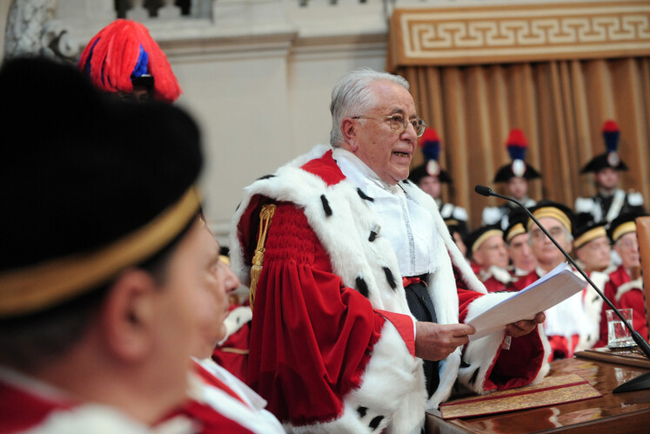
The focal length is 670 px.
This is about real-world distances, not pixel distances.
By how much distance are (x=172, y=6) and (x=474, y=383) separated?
16.9ft

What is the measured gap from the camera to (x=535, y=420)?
5.21 feet

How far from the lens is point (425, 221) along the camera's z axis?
246cm

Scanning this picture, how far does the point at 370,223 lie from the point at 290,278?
1.14 feet

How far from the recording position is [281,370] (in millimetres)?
1971

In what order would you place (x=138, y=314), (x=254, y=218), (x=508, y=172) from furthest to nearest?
1. (x=508, y=172)
2. (x=254, y=218)
3. (x=138, y=314)

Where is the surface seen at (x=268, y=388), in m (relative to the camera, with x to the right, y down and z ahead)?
(-0.17, 0.52, 2.02)

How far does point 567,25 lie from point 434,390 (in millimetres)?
5193

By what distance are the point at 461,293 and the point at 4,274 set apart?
6.82 feet

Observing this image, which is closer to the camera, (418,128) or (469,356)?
(469,356)

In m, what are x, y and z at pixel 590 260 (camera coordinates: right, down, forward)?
(1.78, 0.29, 4.48)

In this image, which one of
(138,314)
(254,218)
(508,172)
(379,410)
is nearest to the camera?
(138,314)

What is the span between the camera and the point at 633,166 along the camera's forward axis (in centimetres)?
646

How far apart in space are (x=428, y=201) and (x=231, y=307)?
1.77 m

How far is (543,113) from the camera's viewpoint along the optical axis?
6.54m

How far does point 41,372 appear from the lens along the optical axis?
0.61 meters

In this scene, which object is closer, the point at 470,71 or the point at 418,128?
the point at 418,128

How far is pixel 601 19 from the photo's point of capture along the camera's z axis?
6363mm

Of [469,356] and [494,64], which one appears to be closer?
[469,356]

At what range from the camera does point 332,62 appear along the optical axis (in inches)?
244

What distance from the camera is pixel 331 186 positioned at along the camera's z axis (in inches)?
87.2

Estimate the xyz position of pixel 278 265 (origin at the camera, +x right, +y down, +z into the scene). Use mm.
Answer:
(-142, 149, 2060)

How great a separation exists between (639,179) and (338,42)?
3.16 metres
